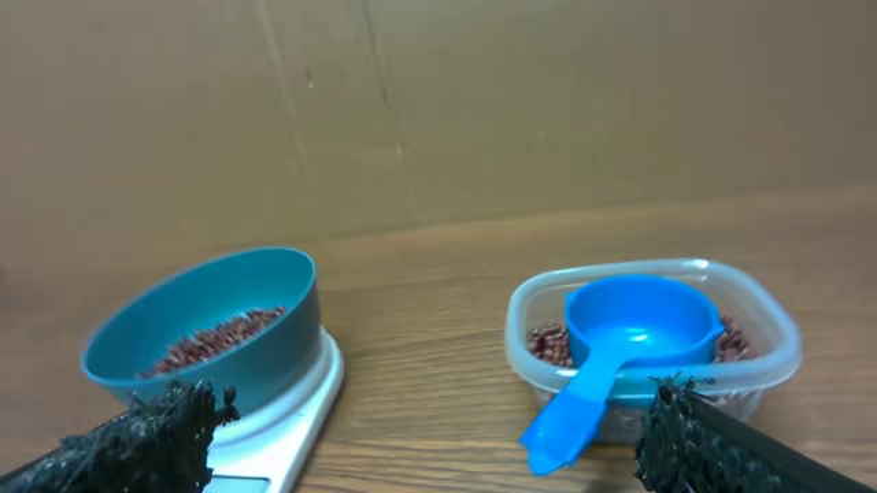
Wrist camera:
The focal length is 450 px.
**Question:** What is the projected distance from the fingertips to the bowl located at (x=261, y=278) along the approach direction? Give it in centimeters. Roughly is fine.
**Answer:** 29 centimeters

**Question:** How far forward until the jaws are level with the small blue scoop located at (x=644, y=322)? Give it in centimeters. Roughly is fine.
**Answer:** 19 centimeters

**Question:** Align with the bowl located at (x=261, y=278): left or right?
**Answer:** left

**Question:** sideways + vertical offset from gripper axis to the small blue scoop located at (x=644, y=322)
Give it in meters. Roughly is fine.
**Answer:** right by 0.15 meters; down by 0.11 meters

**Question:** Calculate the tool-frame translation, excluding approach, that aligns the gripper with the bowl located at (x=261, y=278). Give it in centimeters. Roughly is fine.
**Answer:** left by 16 centimeters; down by 13 centimeters

